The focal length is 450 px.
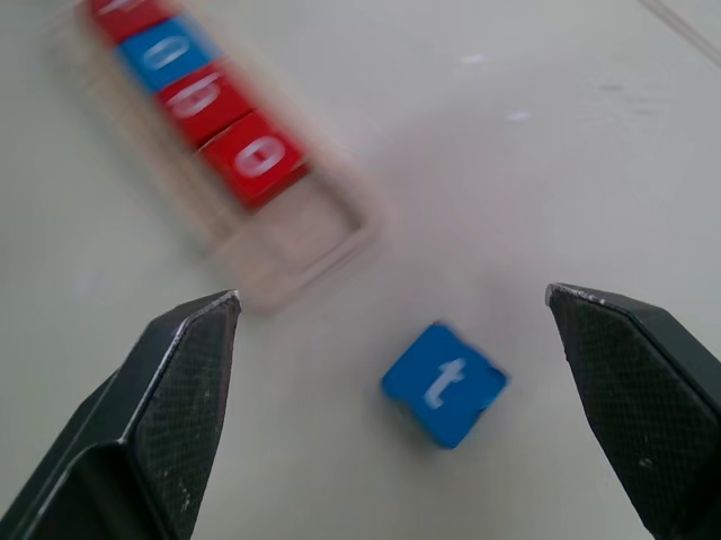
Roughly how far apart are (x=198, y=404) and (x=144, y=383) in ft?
0.049

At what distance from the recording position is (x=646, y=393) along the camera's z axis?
6.8 cm

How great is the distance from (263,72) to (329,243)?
0.292 feet

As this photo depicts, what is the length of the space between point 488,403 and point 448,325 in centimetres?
3.2

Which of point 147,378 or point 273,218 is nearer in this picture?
point 147,378

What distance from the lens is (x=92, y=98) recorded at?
0.182 metres

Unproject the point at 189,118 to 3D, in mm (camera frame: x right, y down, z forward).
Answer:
(-64, -59, 172)

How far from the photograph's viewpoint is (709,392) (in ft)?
0.191

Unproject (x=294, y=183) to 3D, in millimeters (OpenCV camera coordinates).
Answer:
(-23, -33, 172)

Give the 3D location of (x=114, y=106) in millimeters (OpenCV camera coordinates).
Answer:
(-98, -67, 180)

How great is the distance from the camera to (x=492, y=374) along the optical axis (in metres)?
0.132

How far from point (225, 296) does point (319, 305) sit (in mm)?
66

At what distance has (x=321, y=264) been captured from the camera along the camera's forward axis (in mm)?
162

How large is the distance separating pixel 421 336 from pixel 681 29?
208mm

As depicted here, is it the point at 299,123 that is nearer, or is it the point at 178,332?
the point at 178,332

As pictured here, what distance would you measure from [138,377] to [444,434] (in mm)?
89

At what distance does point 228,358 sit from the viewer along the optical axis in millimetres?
92

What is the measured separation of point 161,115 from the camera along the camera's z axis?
17.7cm

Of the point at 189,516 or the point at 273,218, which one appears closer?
the point at 189,516

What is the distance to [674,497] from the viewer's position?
63mm

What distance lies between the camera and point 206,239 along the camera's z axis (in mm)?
163
